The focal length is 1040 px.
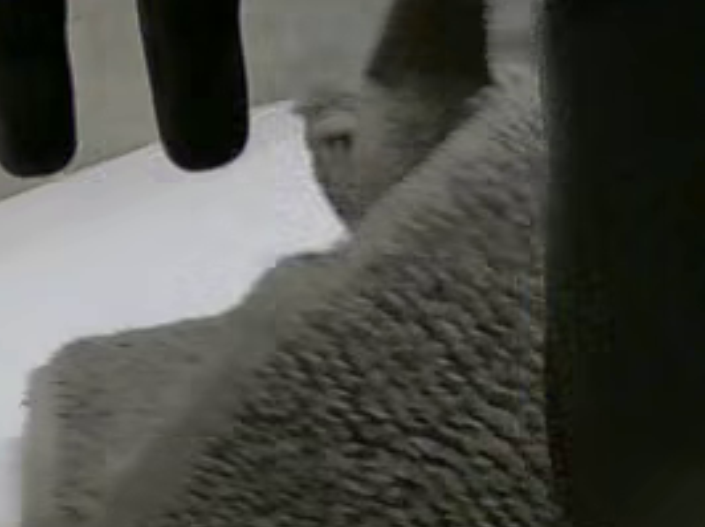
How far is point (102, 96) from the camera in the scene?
799 mm

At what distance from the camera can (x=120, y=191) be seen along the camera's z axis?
684 mm

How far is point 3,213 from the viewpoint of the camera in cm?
67.2

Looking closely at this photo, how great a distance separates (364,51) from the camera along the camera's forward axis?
1080 mm

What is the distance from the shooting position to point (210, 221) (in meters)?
0.58

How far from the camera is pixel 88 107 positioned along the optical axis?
787mm

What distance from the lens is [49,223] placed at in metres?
0.62

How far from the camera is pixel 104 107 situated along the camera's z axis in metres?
0.80
